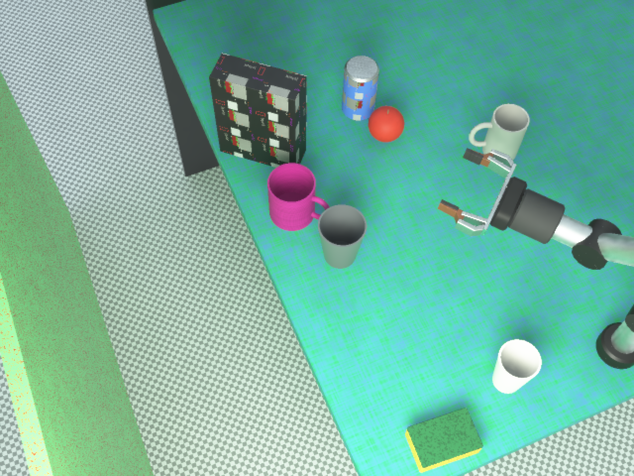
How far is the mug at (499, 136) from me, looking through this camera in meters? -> 1.45 metres
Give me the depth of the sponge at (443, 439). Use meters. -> 1.21 metres
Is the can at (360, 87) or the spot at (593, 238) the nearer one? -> the spot at (593, 238)
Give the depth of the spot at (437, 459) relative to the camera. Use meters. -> 1.19 metres
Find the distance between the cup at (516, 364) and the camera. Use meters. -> 1.28 metres
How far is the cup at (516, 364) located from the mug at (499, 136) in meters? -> 0.43 metres
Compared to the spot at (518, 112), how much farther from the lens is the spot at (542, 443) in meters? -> 0.42 metres
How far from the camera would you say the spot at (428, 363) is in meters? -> 1.31 metres
